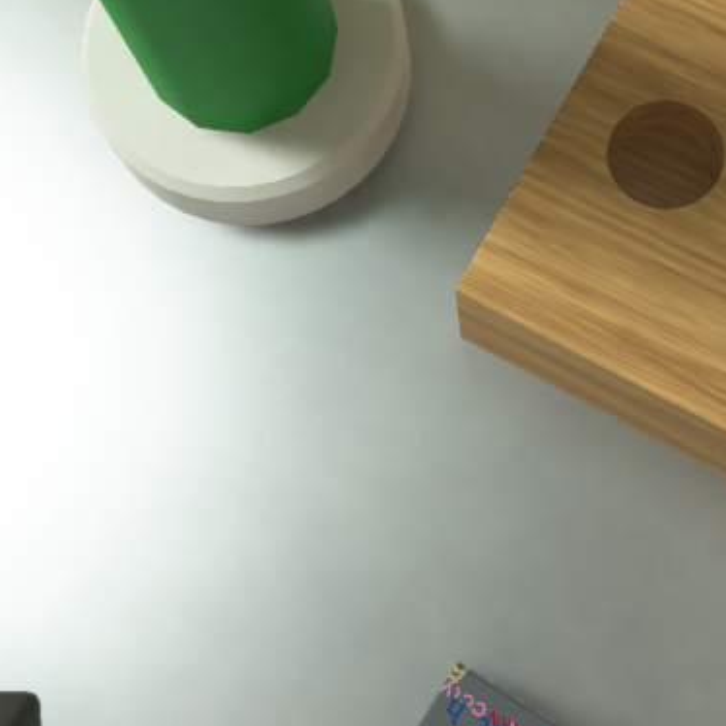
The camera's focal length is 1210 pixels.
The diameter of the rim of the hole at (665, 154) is 28 millimeters.
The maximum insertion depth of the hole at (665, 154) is 19 millimeters.
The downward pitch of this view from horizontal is 74 degrees.
